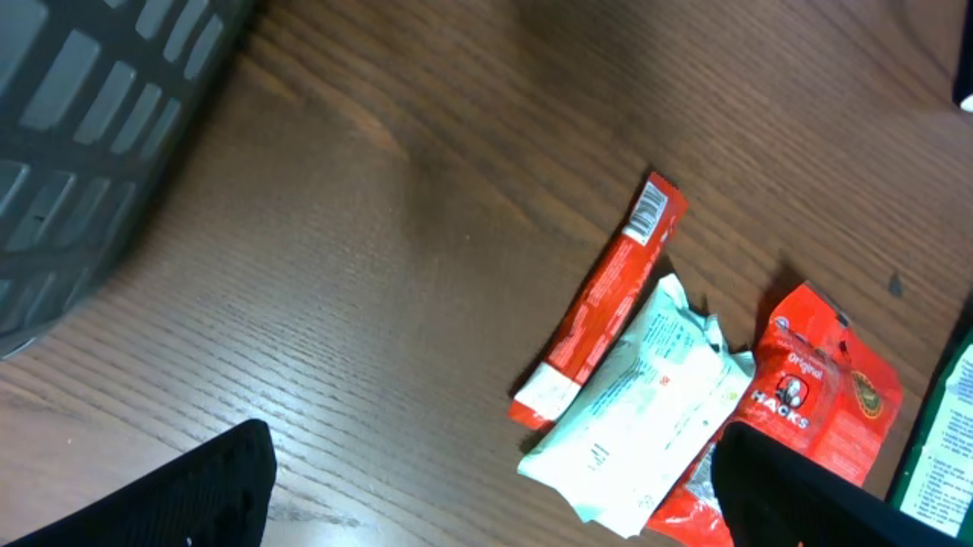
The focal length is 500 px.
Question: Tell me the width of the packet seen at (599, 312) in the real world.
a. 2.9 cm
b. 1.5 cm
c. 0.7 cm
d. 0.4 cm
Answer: a.

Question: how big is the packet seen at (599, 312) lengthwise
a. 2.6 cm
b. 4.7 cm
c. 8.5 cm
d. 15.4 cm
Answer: d.

